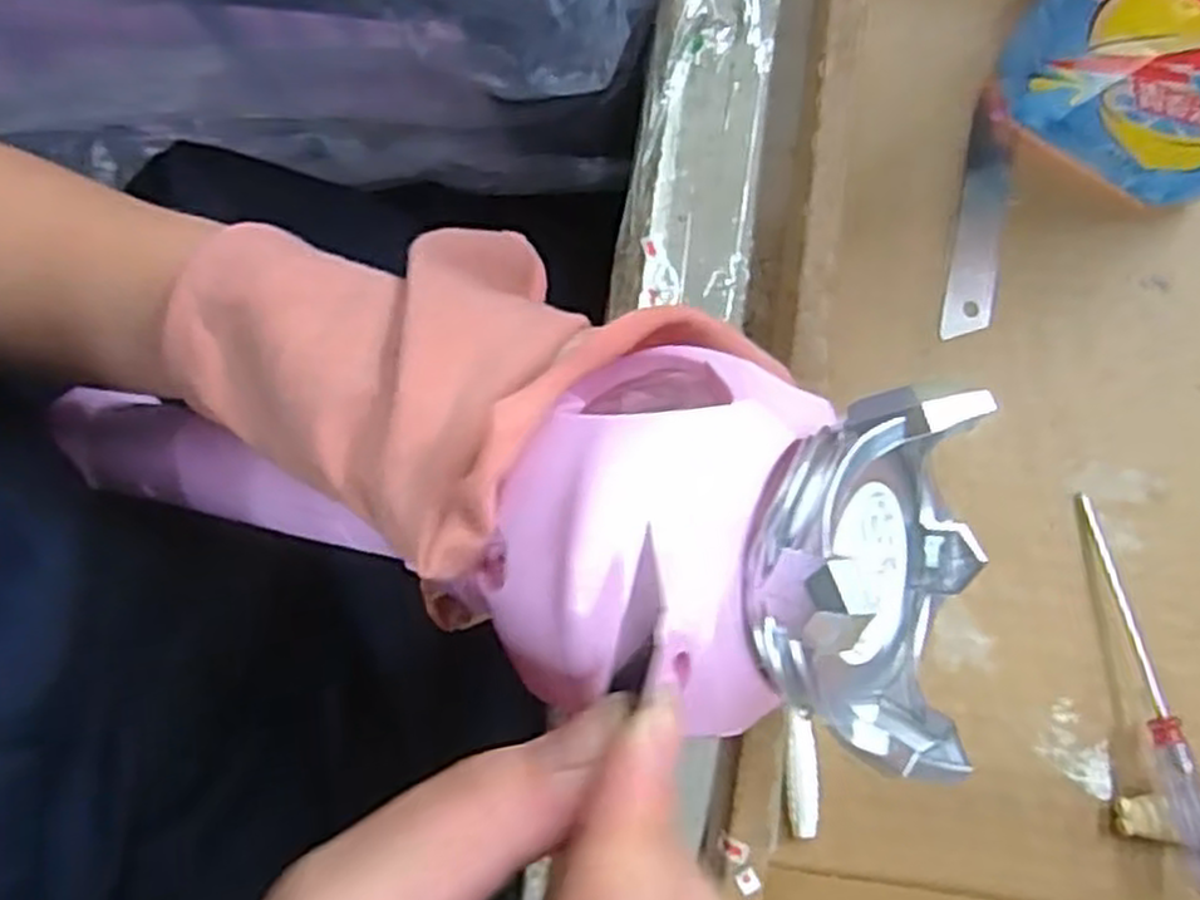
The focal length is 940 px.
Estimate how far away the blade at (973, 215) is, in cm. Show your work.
Endpoints: (991, 88), (953, 339)
Real size ≈ 9.0 cm
Size in the image = √((991 - 953)² + (339 - 88)²) = 254 px
Distance from the camera = focal length × real size / size in the image = 940 × 9.0 / 254 = 33.3 cm
